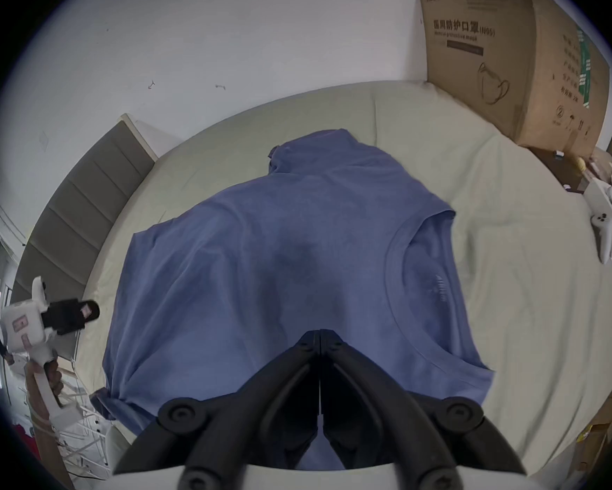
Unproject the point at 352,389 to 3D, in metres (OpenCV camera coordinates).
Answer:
(0.017, 0.055, 0.061)

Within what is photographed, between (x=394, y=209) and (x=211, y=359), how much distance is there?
288 millimetres

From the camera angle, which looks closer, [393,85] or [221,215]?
[221,215]

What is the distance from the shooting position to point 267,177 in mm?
334

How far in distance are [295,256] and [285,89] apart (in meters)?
0.842

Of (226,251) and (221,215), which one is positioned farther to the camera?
(221,215)

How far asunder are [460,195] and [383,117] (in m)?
0.296

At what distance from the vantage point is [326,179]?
0.964 ft

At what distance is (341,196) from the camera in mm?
267

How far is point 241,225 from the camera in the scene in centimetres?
27.9

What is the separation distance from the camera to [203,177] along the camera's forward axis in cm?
45.8

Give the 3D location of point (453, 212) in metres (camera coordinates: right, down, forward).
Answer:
(0.186, -0.043, 0.205)

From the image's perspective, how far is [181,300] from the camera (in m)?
0.237

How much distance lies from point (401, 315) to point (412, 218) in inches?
4.65

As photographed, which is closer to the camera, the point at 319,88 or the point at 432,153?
the point at 432,153

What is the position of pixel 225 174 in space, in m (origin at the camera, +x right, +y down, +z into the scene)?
(-0.189, -0.166, 0.425)

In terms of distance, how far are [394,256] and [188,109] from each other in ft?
3.657

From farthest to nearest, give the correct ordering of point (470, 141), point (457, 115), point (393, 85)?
1. point (393, 85)
2. point (457, 115)
3. point (470, 141)

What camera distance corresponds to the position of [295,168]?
331 mm

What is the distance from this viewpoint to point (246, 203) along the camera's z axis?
305mm

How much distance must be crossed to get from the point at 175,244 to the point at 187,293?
0.111m

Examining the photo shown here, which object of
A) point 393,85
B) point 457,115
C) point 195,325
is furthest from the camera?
point 393,85

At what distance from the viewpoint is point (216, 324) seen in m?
0.212
